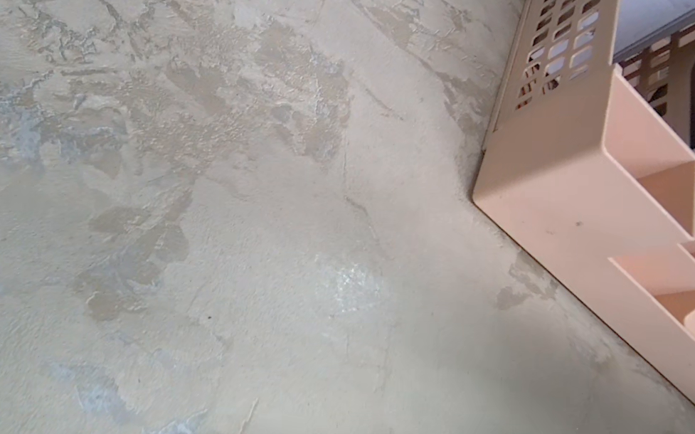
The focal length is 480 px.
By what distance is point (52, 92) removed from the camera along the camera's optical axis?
0.668 feet

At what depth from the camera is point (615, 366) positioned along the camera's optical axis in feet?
1.286

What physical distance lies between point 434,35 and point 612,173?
0.168 metres

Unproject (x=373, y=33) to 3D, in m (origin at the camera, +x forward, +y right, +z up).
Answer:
(0.347, 0.015, 0.122)

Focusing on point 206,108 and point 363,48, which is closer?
point 206,108

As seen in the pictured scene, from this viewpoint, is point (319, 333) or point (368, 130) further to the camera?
point (368, 130)

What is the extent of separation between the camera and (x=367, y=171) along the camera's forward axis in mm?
306

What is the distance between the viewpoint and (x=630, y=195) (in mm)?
294

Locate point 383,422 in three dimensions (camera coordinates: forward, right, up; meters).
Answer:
(0.261, 0.016, -0.101)

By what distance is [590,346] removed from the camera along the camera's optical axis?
381 mm

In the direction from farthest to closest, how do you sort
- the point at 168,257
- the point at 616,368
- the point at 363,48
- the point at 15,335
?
the point at 616,368 → the point at 363,48 → the point at 168,257 → the point at 15,335

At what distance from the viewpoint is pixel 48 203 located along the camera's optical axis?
0.625ft

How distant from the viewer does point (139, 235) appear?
0.693 feet

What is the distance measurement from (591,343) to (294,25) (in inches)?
11.70

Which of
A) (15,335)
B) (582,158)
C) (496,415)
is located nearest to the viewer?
(15,335)

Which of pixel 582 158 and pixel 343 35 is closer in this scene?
pixel 582 158

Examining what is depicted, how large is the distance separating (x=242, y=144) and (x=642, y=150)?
247 millimetres

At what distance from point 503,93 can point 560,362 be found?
192 millimetres

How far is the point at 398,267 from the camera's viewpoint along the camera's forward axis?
0.298 meters

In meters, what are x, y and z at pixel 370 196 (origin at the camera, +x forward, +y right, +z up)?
(0.301, 0.011, 0.012)

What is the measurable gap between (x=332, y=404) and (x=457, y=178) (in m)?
0.177

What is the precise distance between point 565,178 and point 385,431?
0.169 m

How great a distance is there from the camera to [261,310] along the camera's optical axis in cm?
23.7
